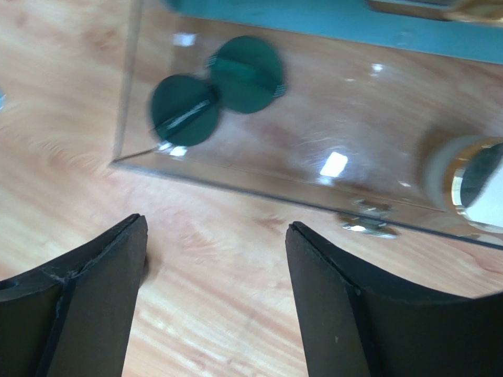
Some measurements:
to get centred horizontally in the frame, the gold latch needs to go left.
If the gold latch were picked up and set down at the gold-rimmed compact, it would have traveled across the image to the right.
